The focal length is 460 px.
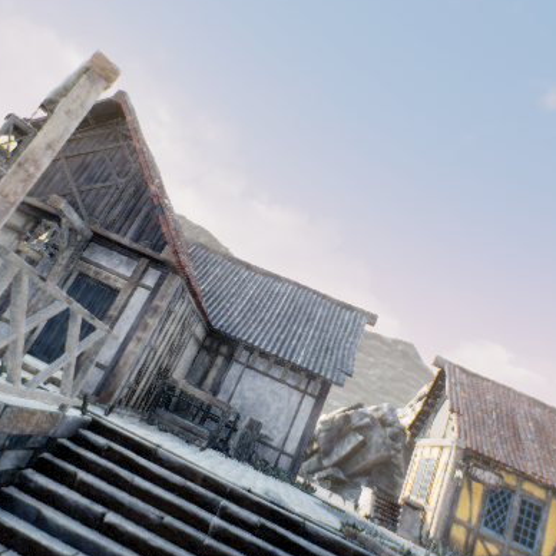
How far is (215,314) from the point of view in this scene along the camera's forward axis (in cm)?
1428

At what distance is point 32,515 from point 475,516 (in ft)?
40.7

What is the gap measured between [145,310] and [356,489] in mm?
16020

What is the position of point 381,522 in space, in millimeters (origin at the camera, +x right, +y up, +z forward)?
(2996, -7053, 13715)

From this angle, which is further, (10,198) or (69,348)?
(69,348)

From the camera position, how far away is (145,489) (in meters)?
5.99

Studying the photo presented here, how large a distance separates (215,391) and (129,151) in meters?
7.51

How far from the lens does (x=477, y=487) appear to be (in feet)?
44.9

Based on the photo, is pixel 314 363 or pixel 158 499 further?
pixel 314 363

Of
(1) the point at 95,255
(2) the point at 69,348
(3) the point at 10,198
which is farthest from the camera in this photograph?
(1) the point at 95,255

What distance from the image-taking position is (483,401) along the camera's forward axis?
15.6 meters

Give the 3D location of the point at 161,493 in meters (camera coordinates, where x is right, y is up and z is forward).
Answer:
(-1.49, -2.73, 5.98)

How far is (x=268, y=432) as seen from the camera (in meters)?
13.8

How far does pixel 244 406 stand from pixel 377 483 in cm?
1092

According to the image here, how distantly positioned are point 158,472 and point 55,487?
1.28m

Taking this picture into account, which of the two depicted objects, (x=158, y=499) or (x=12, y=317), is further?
(x=158, y=499)

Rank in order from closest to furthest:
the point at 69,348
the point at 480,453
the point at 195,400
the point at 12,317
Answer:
the point at 12,317 < the point at 69,348 < the point at 195,400 < the point at 480,453

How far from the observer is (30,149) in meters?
3.55

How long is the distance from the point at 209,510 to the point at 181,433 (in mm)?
3946

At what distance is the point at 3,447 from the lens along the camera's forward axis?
16.3 feet

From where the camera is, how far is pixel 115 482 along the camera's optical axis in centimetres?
601

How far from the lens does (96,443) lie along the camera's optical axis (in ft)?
20.9

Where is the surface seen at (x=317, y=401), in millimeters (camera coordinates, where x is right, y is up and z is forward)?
(1170, -3704, 14033)
